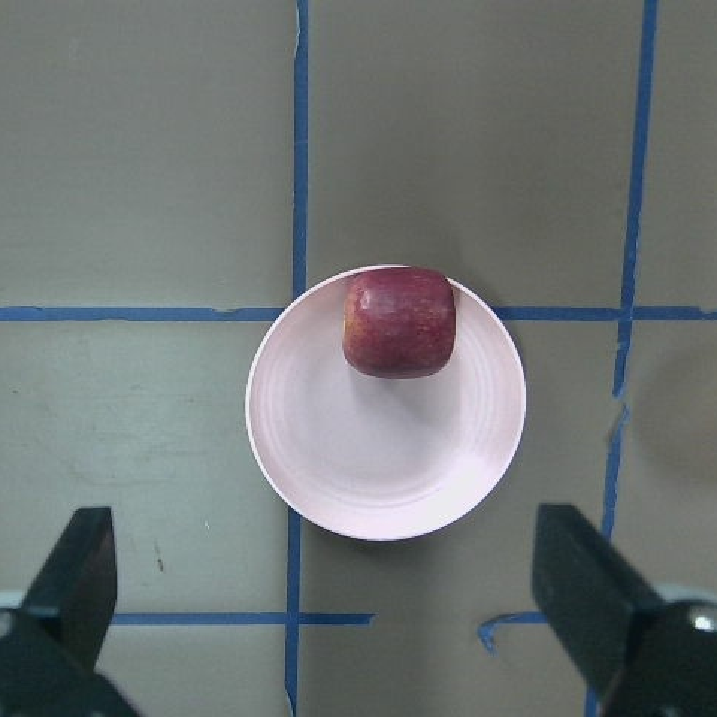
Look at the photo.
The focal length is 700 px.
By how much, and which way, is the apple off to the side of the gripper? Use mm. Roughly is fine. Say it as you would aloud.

sixty millimetres right

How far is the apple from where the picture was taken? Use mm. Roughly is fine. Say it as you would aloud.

four hundred thirty-six millimetres

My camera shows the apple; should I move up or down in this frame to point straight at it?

up

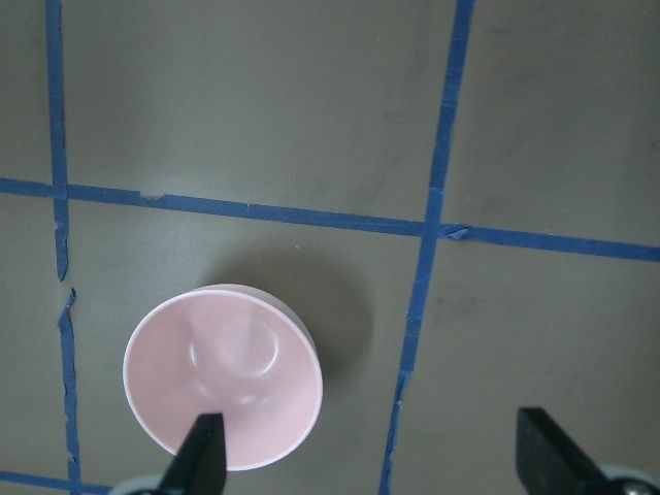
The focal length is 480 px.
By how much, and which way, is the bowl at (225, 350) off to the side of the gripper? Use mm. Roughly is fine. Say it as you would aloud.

eighty-seven millimetres left

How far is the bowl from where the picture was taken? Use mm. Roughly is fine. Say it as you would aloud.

three hundred thirty-one millimetres

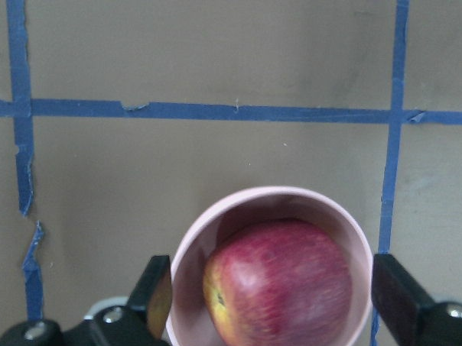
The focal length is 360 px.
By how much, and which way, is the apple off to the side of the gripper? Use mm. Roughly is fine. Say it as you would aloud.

five millimetres right

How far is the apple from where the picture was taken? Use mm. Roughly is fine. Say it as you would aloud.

one hundred eighty-one millimetres

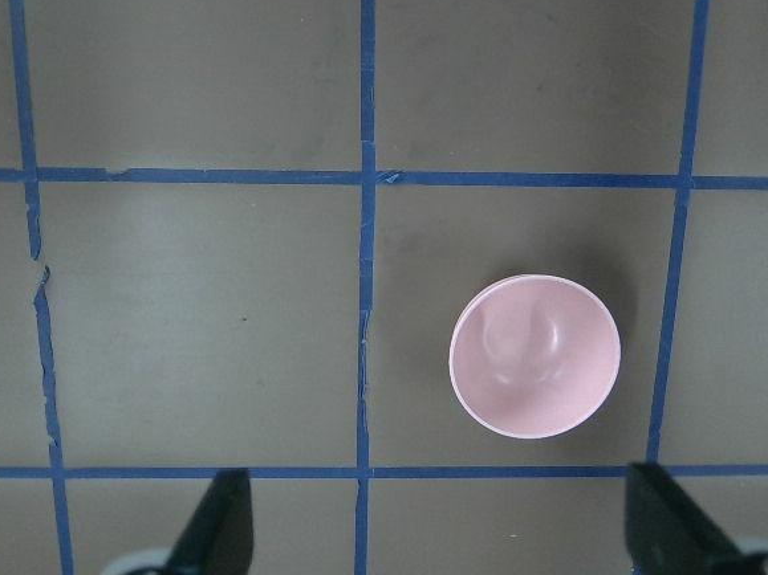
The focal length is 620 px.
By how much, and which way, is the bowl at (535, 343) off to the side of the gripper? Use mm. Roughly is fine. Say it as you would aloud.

ninety-nine millimetres right

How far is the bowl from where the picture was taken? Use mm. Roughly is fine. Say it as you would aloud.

four hundred seventy-seven millimetres

